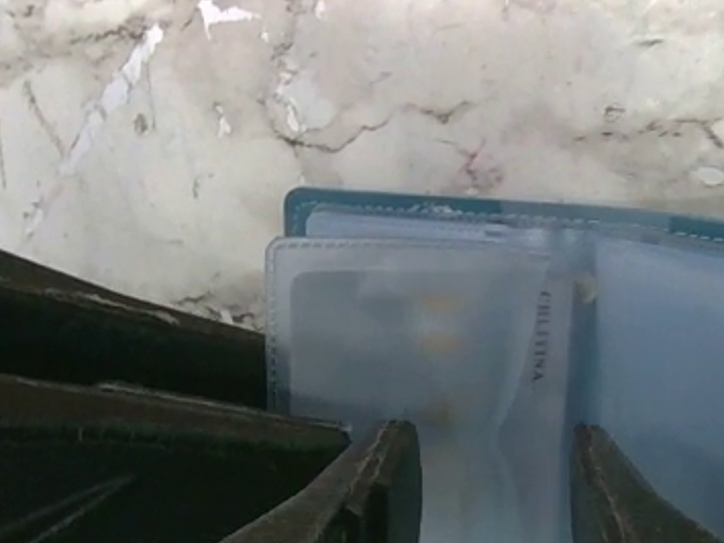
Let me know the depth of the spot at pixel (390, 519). 4.5 inches
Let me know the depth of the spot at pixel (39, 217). 11.3 inches
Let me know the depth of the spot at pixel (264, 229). 9.1 inches
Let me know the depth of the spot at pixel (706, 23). 6.1 inches
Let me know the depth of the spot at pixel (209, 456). 5.3 inches
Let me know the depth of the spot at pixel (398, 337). 6.1 inches
